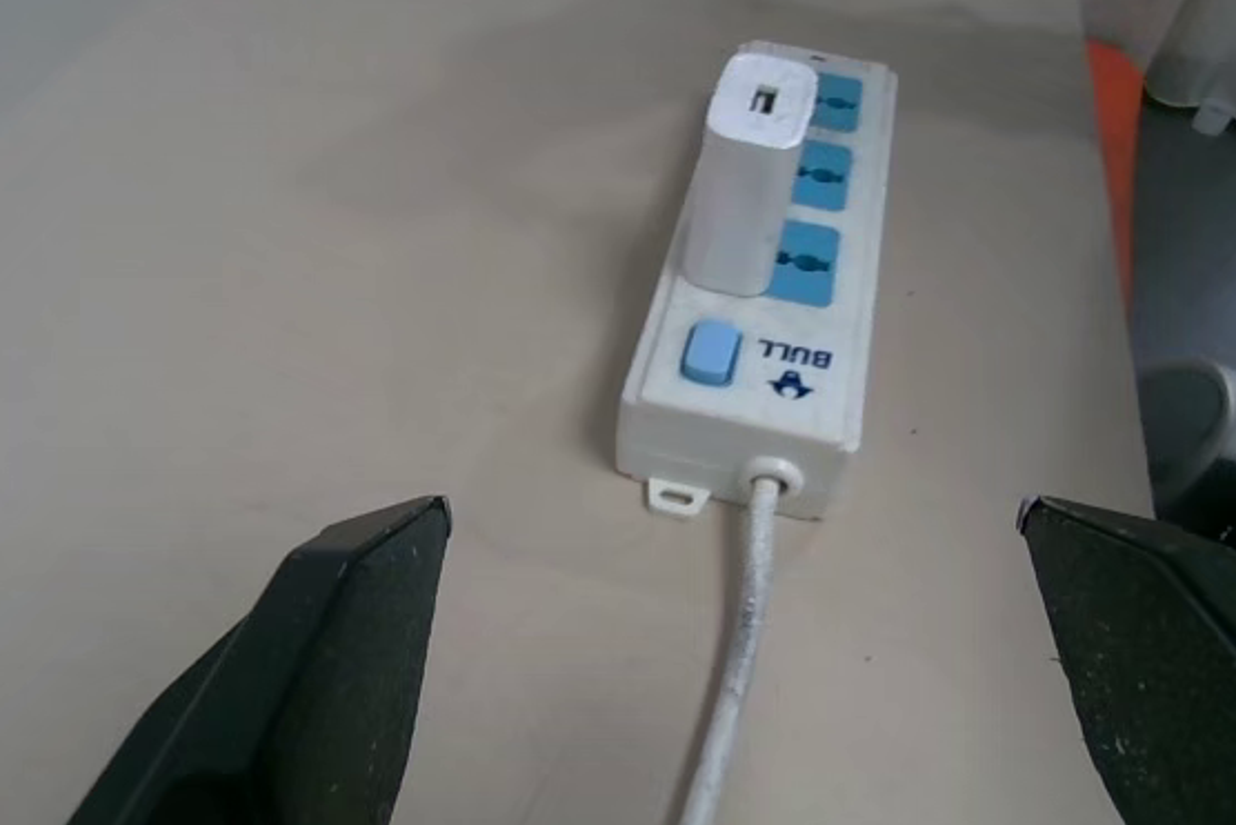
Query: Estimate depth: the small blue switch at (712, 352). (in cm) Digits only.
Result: 20.8
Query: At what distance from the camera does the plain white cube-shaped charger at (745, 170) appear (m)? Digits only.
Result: 0.196
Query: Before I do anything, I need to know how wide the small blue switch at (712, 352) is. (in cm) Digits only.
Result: 1.3
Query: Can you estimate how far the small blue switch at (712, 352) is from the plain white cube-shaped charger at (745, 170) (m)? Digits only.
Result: 0.042
